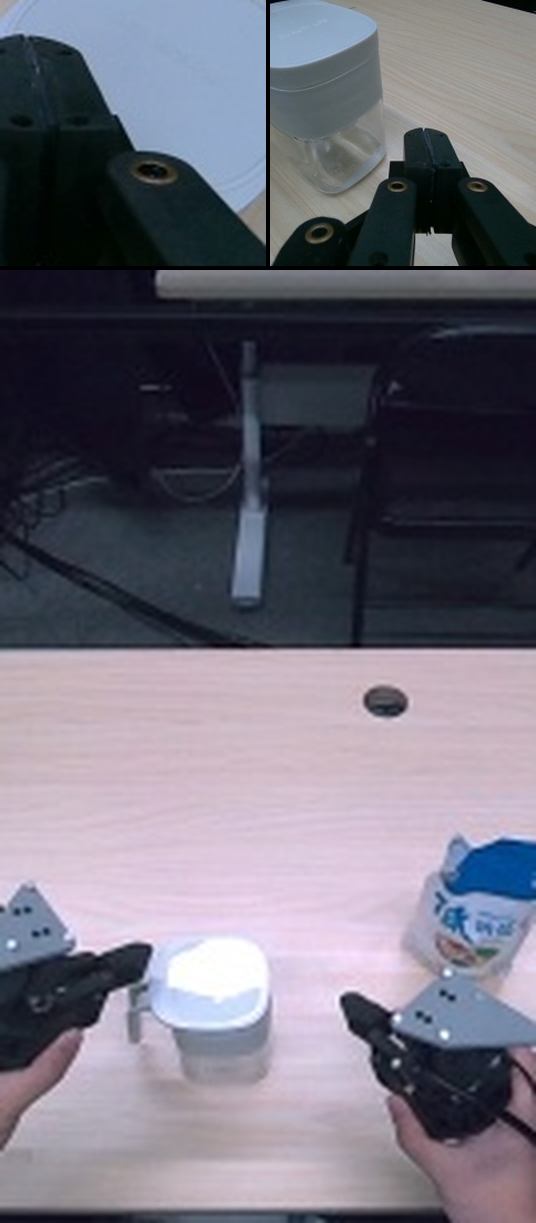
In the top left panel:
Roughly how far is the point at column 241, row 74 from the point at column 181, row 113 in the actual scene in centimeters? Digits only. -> 2.3
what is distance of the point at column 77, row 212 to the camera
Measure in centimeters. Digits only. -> 8.5
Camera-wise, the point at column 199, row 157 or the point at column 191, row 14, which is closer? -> point at column 199, row 157
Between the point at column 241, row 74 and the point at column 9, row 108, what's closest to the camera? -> point at column 9, row 108
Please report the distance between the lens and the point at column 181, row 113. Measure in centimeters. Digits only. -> 12.2
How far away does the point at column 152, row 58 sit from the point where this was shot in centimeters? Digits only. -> 13.0
